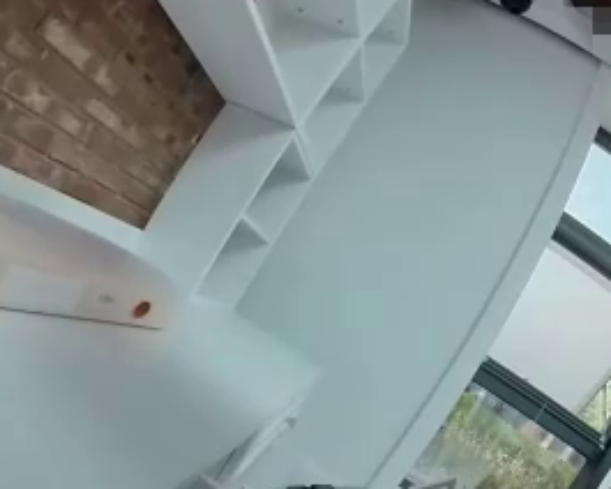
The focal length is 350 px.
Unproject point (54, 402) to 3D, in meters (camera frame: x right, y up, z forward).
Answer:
(-0.182, -0.105, 0.200)

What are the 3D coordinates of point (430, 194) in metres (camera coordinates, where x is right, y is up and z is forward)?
(0.506, 0.214, 1.406)

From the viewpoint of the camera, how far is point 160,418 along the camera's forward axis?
267mm

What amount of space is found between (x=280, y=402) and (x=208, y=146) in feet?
2.297

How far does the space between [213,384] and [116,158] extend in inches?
26.14

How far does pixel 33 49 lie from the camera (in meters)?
0.519

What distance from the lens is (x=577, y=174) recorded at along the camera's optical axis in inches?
52.57

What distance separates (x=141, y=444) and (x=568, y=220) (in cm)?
196.2

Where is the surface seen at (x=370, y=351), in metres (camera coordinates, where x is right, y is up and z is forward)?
(0.252, -0.409, 1.284)

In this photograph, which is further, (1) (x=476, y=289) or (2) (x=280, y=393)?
(1) (x=476, y=289)

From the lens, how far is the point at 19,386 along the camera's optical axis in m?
0.190

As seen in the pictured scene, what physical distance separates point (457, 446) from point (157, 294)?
1.686 meters

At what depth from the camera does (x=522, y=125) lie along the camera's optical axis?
4.686ft

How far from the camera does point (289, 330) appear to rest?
1356 millimetres

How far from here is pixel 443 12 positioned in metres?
1.653

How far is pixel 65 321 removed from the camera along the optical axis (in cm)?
32.6

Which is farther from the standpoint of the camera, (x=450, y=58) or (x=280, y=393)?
(x=450, y=58)

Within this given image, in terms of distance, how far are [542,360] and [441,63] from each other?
1.549 m

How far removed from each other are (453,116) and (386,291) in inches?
33.13

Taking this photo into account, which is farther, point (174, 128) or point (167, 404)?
point (174, 128)

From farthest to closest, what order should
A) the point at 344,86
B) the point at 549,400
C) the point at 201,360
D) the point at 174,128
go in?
the point at 549,400
the point at 344,86
the point at 174,128
the point at 201,360

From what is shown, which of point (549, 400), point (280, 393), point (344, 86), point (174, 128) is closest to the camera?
point (280, 393)

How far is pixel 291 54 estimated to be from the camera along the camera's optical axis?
3.093ft
